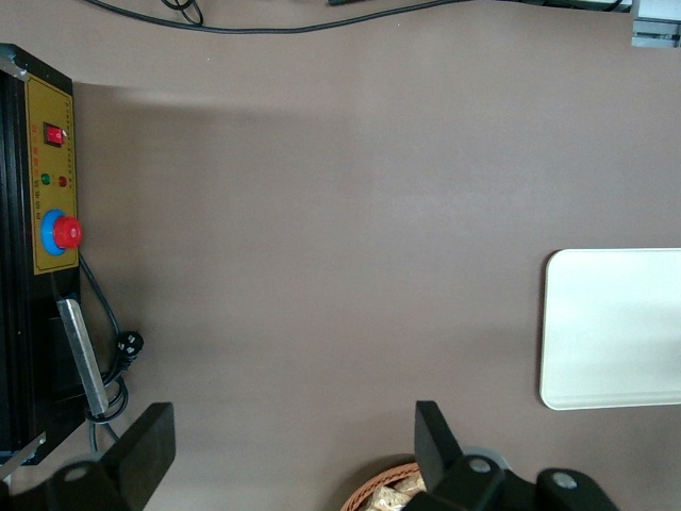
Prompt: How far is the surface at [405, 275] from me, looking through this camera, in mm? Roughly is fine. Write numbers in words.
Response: Six hundred fourteen millimetres.

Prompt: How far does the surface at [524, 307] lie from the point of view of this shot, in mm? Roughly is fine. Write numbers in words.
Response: Six hundred forty-one millimetres.

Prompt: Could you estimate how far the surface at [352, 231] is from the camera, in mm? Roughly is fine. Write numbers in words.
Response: Five hundred ninety-eight millimetres.

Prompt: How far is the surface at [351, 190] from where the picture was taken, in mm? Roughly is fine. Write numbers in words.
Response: Five hundred ninety-one millimetres.

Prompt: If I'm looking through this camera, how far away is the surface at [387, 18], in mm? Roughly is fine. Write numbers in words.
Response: Five hundred seventy-two millimetres.

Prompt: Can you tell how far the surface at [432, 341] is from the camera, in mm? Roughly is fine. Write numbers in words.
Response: Six hundred thirty-one millimetres.

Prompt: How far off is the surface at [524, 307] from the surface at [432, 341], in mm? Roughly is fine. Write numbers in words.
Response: One hundred fifty-four millimetres.

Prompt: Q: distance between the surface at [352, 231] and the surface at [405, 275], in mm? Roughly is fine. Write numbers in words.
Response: One hundred three millimetres.

